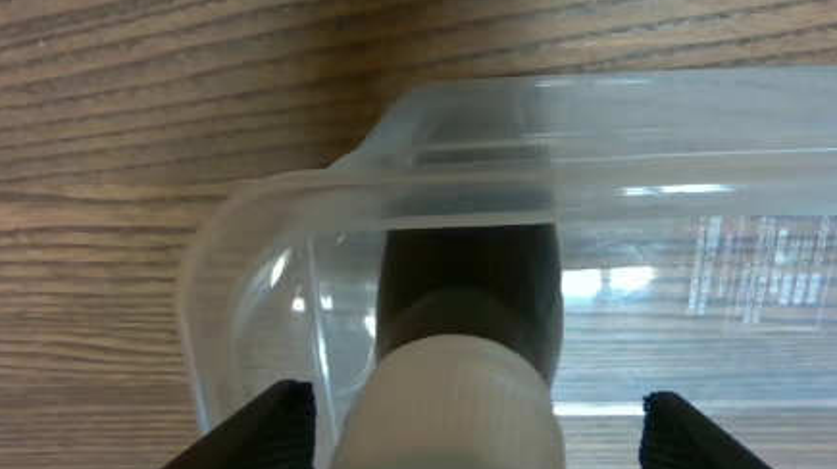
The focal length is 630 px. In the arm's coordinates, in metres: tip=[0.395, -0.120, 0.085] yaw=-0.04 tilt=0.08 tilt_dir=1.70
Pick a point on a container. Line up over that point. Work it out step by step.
Container: pixel (816, 218)
Going straight down, the gripper lands at: (477, 199)
Offset right in the picture ~ 0.098 m
Offset up in the picture ~ -0.005 m
Picture right, in the arm's axes = (cos(yaw), sin(yaw)) = (cos(-0.04), sin(-0.04)) = (0.999, -0.040)
Picture up, in the arm's axes = (-sin(yaw), cos(yaw)) = (0.040, 0.999)
Move = offset right * picture right + offset up * picture up = 0.098 * (0.999, -0.040) + (-0.005) * (0.040, 0.999) = (0.098, -0.009) m
New position = tip + move = (0.395, -0.120) + (0.098, -0.009) = (0.493, -0.129) m
Distance to move = sqrt(0.098**2 + (-0.009)**2) = 0.098 m
Lined up already (within 0.02 m)? 0.098 >= 0.02, so no
